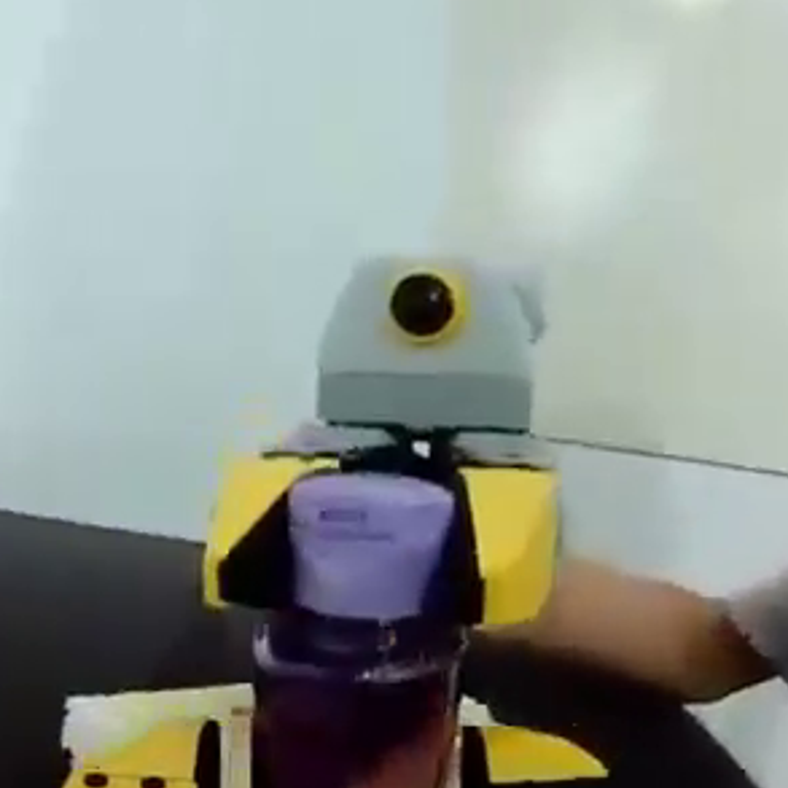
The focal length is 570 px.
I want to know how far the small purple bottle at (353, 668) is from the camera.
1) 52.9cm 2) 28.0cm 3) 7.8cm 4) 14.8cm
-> 3) 7.8cm
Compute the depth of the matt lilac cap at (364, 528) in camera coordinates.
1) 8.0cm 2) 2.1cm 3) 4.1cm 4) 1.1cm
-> 1) 8.0cm
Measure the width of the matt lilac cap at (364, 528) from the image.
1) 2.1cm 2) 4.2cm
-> 1) 2.1cm
